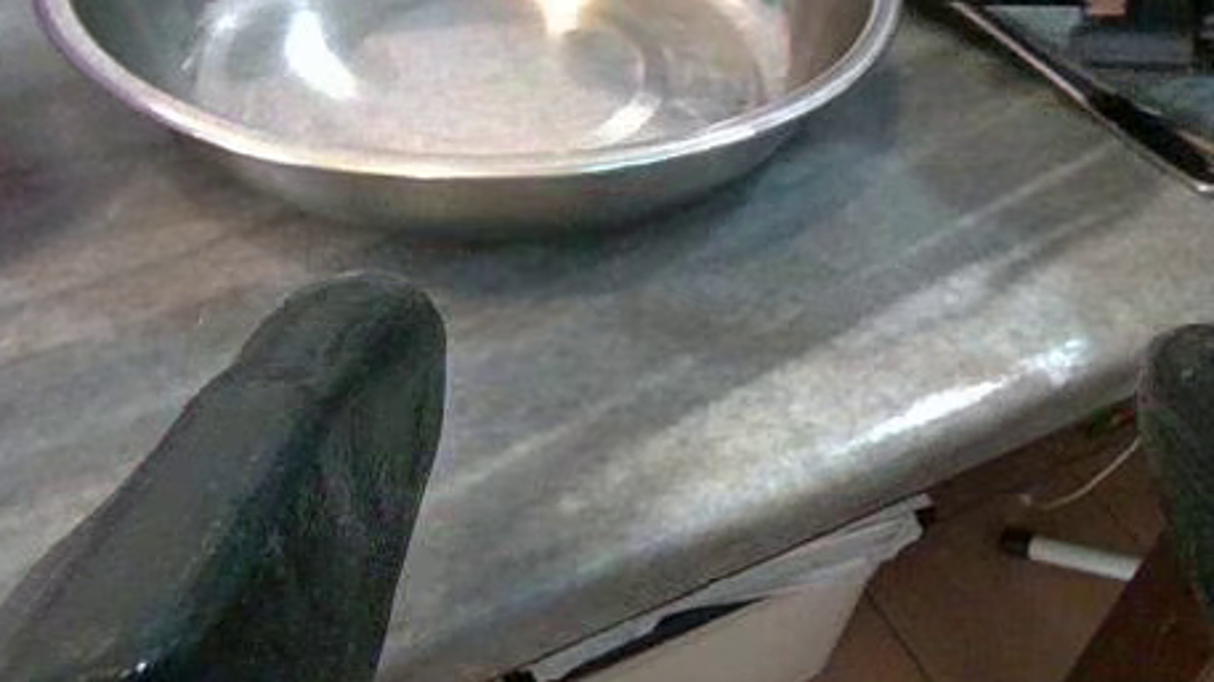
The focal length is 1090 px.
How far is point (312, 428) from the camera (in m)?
0.071
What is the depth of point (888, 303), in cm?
19.0
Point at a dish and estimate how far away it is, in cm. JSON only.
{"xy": [455, 6], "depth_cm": 24.3}
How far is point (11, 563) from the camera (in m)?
0.136
